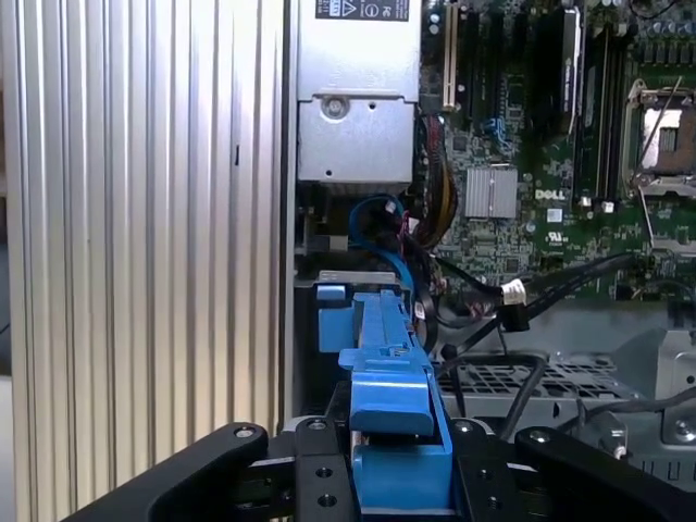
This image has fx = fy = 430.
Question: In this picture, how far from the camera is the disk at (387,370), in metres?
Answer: I'd estimate 0.120 m.

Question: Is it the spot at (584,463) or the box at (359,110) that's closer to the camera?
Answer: It's the spot at (584,463).

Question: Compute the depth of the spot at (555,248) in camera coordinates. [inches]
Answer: The depth is 14.9 in.

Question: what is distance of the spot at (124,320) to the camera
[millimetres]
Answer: Approximately 409 mm.

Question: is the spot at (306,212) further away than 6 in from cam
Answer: yes

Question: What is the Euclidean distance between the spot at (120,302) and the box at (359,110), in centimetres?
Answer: I get 30.9 cm.

